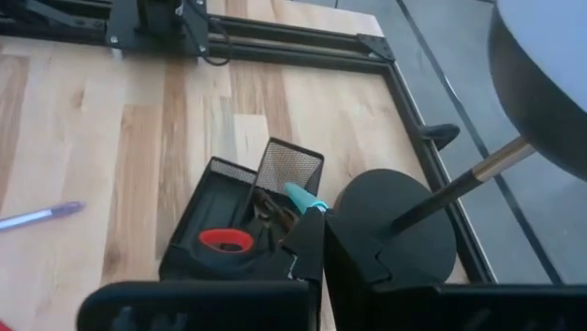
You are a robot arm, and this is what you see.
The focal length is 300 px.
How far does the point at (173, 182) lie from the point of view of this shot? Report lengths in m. around 0.331 metres
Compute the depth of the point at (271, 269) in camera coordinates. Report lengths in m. around 0.063 metres
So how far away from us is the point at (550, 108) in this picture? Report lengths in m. around 0.141 metres
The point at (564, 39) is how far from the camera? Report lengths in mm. around 129 millimetres
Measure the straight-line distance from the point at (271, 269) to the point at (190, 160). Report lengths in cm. around 31.0 centimetres
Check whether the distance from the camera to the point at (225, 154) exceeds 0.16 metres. yep
